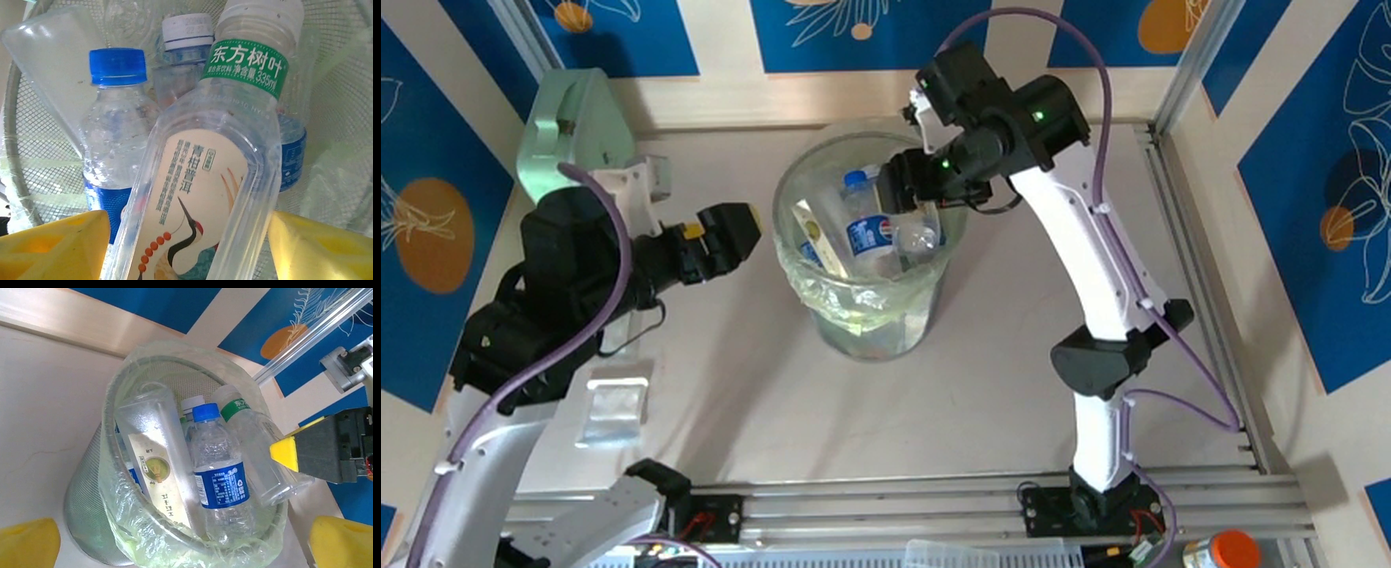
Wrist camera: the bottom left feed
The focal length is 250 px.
hand lateral shift for the cream label at (156, 469) - Left by 26 mm.
axial distance tip to the cream label at (156, 469) - 149 mm.
